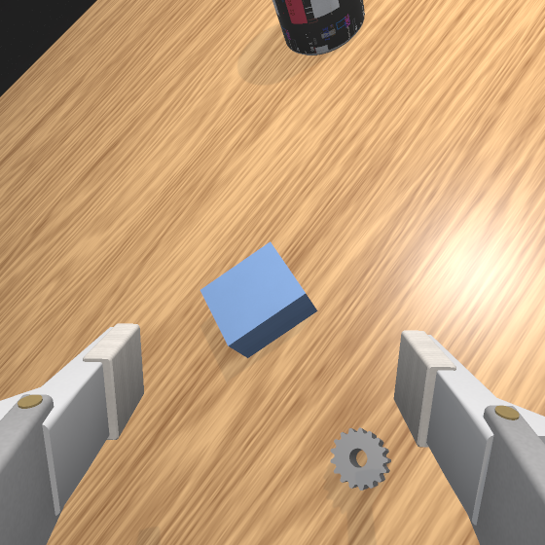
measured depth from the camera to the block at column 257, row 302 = 235 mm
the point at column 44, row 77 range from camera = 512 mm
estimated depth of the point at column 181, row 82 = 408 mm
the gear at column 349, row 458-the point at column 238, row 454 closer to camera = the gear at column 349, row 458
